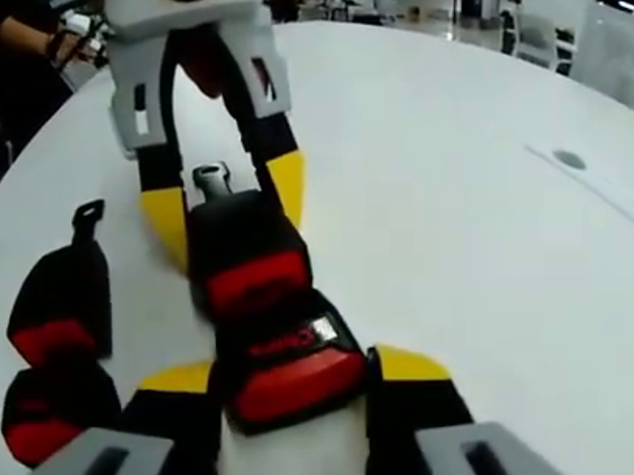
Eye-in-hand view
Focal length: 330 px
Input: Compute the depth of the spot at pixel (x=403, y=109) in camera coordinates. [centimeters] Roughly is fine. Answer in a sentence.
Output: Seen from the camera, the spot at pixel (x=403, y=109) lies at a depth of 35 cm.
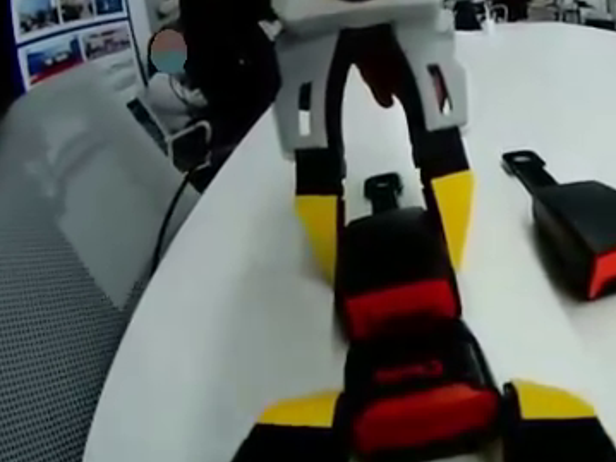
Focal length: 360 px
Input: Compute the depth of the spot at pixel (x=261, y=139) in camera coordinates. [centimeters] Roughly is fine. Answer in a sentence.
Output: Seen from the camera, the spot at pixel (x=261, y=139) lies at a depth of 47 cm.
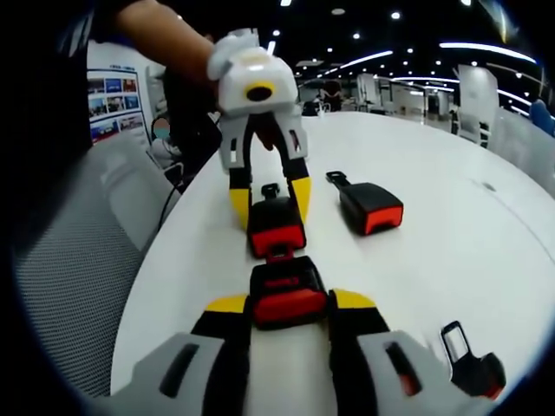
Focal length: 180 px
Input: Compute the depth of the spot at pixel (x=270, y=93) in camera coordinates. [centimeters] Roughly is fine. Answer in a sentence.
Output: Seen from the camera, the spot at pixel (x=270, y=93) lies at a depth of 13 cm.
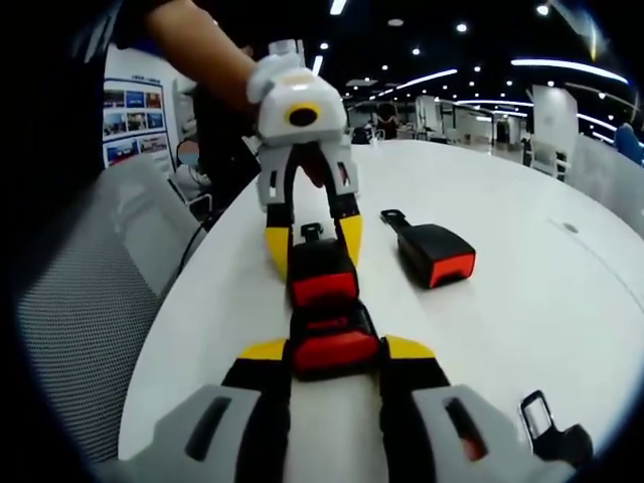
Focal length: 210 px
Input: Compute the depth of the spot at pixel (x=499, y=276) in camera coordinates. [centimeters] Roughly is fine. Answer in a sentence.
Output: Seen from the camera, the spot at pixel (x=499, y=276) lies at a depth of 15 cm.
